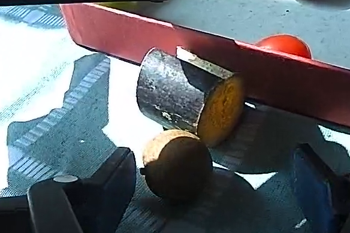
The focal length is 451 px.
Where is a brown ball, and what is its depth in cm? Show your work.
Pixel: (178, 165)
Edges: (143, 149), (207, 182)
Size in the image = sqrt((207 - 143)^2 + (182 - 149)^2) = 72 px
Real size: about 2.6 cm
Depth = focal length * real size / size in the image = 451 * 2.6 / 72 = 16.3 cm
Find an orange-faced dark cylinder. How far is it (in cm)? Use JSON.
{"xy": [191, 95], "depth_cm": 16.8}
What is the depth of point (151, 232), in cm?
15.1
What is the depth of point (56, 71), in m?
0.242
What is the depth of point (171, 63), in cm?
17.9
